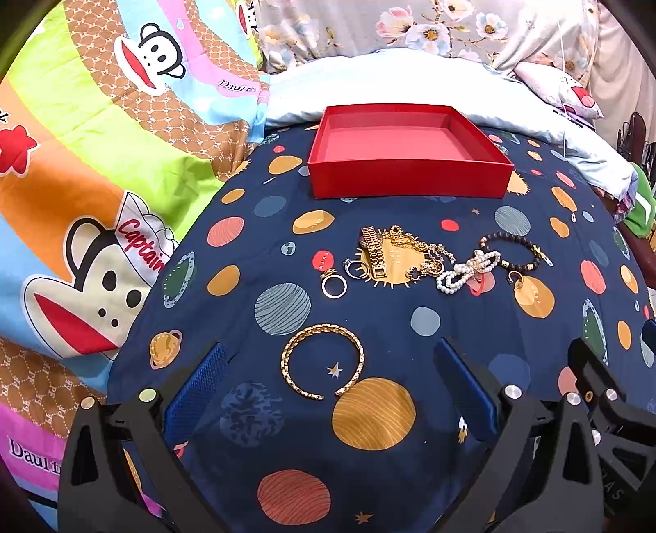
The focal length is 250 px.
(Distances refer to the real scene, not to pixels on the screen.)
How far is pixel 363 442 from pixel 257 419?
74 millimetres

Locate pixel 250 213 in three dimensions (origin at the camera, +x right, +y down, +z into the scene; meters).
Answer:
(-0.095, -0.064, 0.294)

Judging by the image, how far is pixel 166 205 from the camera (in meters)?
0.272

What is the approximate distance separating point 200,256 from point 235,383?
15.3 cm

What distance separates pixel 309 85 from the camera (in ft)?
1.915

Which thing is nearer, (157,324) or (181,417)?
(181,417)

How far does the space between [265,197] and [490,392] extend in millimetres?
311

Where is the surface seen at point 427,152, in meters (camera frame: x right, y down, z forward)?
(0.152, -0.174, 0.337)

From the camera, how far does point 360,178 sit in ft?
0.854

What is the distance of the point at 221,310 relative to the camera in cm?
20.8

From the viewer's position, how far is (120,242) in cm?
21.9

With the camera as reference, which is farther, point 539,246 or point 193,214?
point 193,214

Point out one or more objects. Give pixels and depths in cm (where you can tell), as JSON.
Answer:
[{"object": "navy planet-print bedspread", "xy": [389, 328], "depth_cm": 18.2}, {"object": "gold link watch-style band", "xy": [375, 254]}, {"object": "gold cuff bangle", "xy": [322, 361]}, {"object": "dark beaded bracelet", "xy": [516, 250]}, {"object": "red box", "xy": [410, 180], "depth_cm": 25.5}, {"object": "looped pearl strand", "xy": [467, 272]}]

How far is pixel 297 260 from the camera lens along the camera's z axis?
232mm

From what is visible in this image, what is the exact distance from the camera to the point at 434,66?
0.747m

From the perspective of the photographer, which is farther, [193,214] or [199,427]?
[193,214]

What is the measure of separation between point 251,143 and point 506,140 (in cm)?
52.4

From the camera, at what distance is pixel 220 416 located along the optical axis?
5.88 inches
